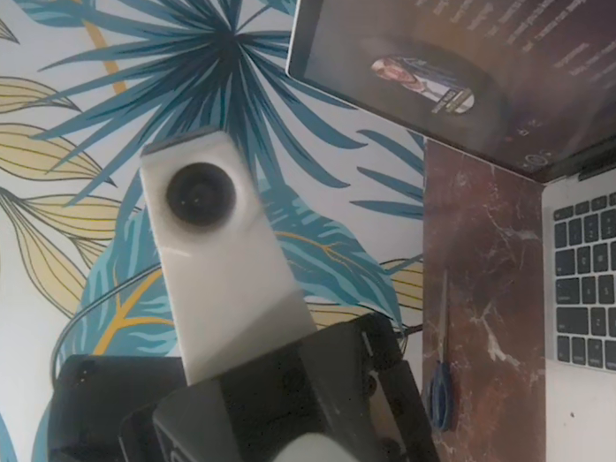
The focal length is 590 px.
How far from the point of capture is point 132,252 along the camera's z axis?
0.79 meters

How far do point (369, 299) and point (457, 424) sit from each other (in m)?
0.24

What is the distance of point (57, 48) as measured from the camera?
81.1 cm

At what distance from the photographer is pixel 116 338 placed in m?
0.78

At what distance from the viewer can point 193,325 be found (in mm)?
215

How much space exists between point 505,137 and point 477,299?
0.24 metres

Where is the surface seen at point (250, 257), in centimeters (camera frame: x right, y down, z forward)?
(-1.9, 0.9, 21.2)

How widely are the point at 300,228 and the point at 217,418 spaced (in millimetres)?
656

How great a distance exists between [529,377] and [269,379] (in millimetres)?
336

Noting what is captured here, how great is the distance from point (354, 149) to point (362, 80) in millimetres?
467

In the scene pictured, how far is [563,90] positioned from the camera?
30.1cm

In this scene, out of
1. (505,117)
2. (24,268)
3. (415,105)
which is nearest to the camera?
(505,117)

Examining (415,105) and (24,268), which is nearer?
(415,105)

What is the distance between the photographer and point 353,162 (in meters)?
0.84

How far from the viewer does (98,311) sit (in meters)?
0.78

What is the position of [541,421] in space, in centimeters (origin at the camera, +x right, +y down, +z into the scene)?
(18.3, 13.8, 44.4)

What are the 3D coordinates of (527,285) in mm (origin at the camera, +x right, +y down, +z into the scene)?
(182, 42, 474)

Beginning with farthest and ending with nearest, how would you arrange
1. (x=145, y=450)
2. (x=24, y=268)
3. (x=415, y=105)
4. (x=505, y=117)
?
(x=24, y=268) > (x=415, y=105) > (x=505, y=117) > (x=145, y=450)

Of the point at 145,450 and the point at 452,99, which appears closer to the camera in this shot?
the point at 145,450

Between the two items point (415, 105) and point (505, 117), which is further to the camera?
point (415, 105)

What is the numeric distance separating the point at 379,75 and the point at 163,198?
207 millimetres

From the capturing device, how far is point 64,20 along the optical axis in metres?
0.82

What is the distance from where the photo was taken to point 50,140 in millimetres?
796
